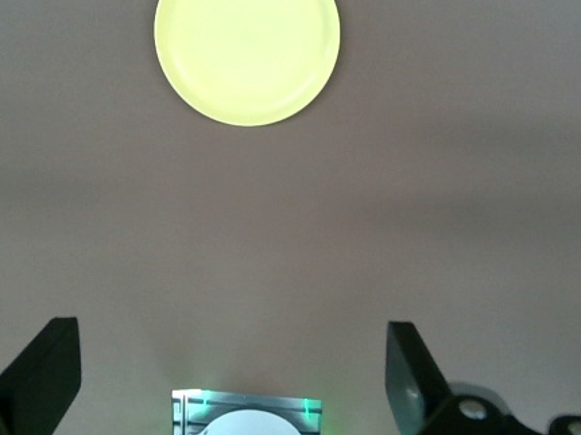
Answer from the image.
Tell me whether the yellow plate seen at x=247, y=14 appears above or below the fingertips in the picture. above
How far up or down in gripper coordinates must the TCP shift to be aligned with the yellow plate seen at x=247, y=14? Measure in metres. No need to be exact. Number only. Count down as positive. -0.15
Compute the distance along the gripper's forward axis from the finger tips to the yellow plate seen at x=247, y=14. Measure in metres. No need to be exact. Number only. 0.38
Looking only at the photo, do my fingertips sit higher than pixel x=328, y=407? yes
